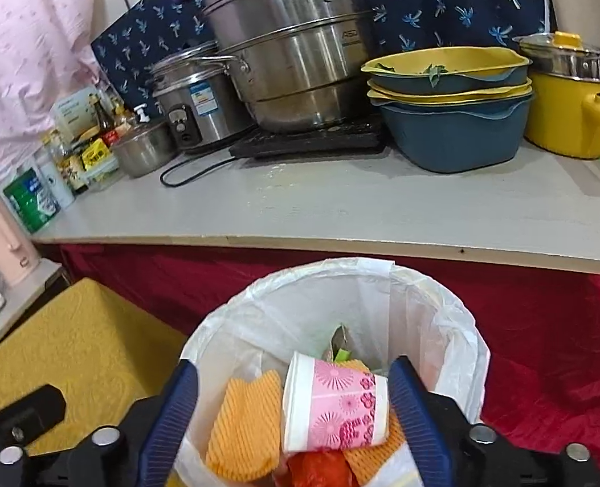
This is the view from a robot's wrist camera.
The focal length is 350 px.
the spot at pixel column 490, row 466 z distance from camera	2.3 in
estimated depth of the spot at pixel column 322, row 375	10.9 in
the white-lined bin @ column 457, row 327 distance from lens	9.4 in
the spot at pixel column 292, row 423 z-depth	9.7 in
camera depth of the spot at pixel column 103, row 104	41.9 in
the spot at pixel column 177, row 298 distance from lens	31.8 in
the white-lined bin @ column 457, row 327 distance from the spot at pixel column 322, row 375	4.5 in
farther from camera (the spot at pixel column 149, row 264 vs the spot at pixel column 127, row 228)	the spot at pixel column 149, row 264
